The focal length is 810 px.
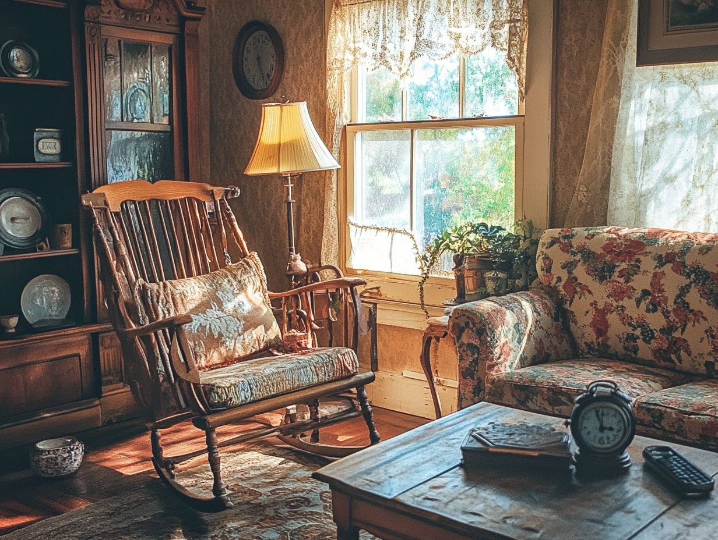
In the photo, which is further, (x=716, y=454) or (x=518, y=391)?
(x=518, y=391)

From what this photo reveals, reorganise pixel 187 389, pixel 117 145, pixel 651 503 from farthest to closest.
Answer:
pixel 117 145 > pixel 187 389 > pixel 651 503

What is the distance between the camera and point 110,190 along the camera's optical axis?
130 inches

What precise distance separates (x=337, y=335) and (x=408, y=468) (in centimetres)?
250

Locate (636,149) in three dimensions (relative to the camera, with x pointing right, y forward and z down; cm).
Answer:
(115, 336, -50)

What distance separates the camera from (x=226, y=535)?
2.71 meters

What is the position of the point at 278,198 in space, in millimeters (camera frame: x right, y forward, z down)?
(-464, 4688, -417)

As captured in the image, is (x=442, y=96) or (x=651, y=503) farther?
(x=442, y=96)

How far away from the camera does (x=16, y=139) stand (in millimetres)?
3926

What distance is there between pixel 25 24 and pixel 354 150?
1731 millimetres

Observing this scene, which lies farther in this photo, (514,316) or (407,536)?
(514,316)

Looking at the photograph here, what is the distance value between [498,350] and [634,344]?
54 centimetres

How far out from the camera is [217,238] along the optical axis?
4816 millimetres

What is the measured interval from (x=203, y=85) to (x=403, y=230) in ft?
5.63

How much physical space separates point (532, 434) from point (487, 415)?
336 millimetres

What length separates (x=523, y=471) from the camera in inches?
76.5

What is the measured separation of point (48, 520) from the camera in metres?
2.88

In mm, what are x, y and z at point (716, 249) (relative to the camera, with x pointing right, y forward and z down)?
(1298, 2939, -73)

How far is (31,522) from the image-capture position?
2.89m

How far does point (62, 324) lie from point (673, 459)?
2836 mm

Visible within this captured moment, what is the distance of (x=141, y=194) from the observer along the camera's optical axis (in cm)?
339

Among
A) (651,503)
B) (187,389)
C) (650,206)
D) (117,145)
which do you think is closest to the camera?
(651,503)

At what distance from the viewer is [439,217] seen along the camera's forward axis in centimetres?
401
